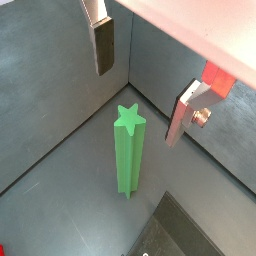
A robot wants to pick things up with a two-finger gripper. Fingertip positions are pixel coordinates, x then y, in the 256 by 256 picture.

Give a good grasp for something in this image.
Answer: [[107, 137], [152, 140]]

